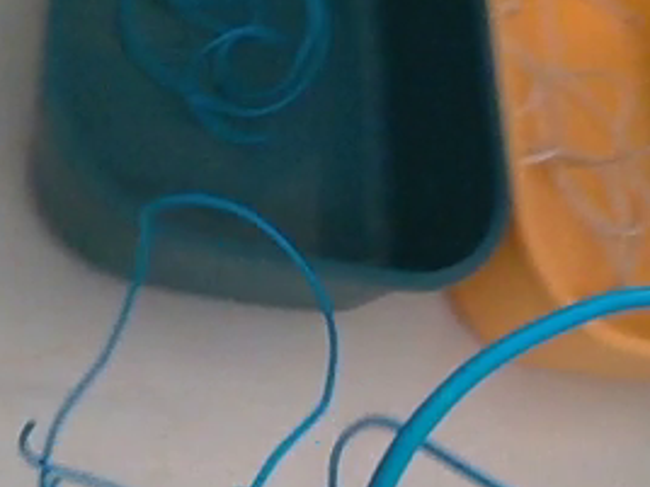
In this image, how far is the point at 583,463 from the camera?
0.39 metres

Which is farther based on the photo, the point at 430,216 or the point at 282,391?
the point at 430,216

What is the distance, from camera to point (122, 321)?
12.38 inches

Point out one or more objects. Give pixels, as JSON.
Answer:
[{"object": "thin blue cable", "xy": [626, 306]}]

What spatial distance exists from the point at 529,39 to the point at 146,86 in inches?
8.30

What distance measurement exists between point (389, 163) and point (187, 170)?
3.40 inches

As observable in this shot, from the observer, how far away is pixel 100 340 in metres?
0.31

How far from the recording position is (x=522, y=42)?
18.38 inches

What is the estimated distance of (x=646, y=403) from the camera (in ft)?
1.38

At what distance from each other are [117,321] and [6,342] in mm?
37

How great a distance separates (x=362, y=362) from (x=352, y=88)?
11.8 centimetres

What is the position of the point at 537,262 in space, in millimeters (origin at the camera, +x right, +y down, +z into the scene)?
(73, 6, 328)

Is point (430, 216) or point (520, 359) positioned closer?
point (430, 216)

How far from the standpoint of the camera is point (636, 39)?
19.82 inches

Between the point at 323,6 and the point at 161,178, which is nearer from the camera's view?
the point at 161,178

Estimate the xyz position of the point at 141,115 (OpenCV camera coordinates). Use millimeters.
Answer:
(-66, -47, 345)

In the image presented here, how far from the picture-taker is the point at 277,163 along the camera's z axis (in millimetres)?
367

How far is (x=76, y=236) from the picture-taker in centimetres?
29.6
